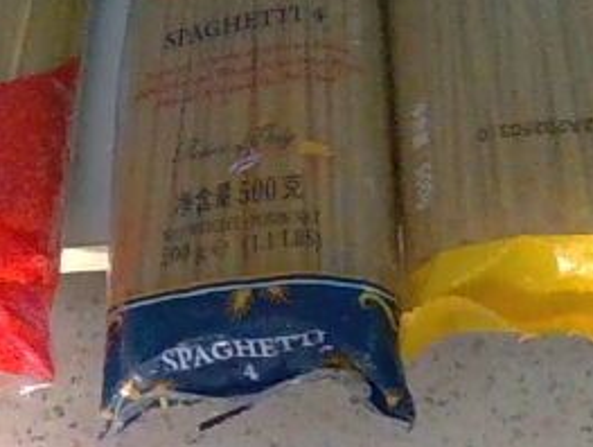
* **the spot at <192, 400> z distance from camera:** 21.5 centimetres
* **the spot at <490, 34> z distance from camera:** 24.3 centimetres
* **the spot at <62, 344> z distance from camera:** 31.1 centimetres
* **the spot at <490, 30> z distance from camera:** 24.4 centimetres
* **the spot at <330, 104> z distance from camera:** 23.6 centimetres
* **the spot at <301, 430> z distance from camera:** 28.8 centimetres
